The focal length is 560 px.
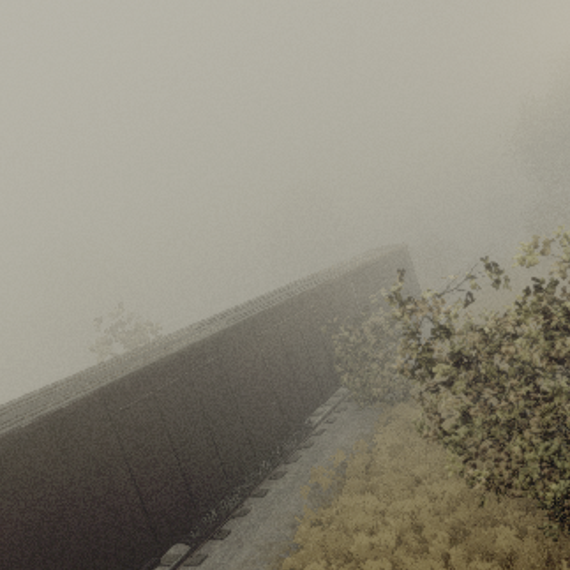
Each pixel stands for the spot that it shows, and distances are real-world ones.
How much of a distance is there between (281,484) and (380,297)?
39.0 ft

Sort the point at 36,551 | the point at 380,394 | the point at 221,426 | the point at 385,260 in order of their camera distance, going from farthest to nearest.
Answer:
the point at 385,260 → the point at 380,394 → the point at 221,426 → the point at 36,551

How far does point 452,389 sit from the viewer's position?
32.3 feet

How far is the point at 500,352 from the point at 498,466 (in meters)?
2.01

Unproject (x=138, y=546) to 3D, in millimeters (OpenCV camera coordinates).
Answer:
(-2855, 5118, 10611)

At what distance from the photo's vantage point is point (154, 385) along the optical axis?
12173 mm

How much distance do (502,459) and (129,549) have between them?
726 centimetres

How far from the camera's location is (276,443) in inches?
611

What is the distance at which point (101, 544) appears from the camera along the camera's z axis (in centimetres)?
994

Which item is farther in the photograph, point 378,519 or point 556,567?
point 378,519

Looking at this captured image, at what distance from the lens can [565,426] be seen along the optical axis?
968 centimetres

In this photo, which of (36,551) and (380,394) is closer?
(36,551)

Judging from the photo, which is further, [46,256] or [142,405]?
[46,256]

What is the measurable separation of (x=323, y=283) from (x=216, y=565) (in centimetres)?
1071

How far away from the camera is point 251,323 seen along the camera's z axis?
16027 millimetres

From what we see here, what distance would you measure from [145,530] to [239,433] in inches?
152

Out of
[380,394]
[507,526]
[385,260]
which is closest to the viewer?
[507,526]

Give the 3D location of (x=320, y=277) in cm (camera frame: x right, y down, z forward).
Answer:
(135, -16, 2205)

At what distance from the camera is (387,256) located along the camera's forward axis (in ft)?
91.0

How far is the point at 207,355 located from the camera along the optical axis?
45.9ft

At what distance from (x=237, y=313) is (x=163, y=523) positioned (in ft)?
23.0
